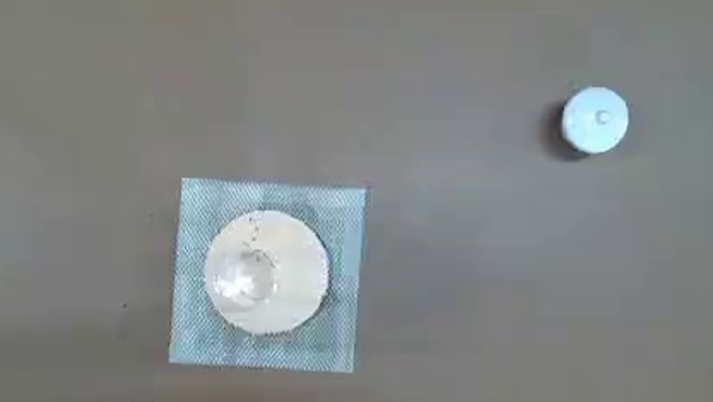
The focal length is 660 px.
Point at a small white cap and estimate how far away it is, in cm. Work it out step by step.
Pixel: (597, 115)
Edges: (563, 120), (628, 120)
Apparent size = 628 - 563 = 65 px
Physical size ≈ 5.1 cm
Depth = focal length * physical size / apparent size = 660 * 5.1 / 65 = 51.8 cm
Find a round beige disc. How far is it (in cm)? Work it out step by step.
Pixel: (267, 266)
Edges: (206, 272), (327, 272)
Apparent size = 327 - 206 = 121 px
Physical size ≈ 8.1 cm
Depth = focal length * physical size / apparent size = 660 * 8.1 / 121 = 44.2 cm
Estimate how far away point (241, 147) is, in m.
0.569
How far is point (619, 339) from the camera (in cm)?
56.5
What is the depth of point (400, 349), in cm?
57.4
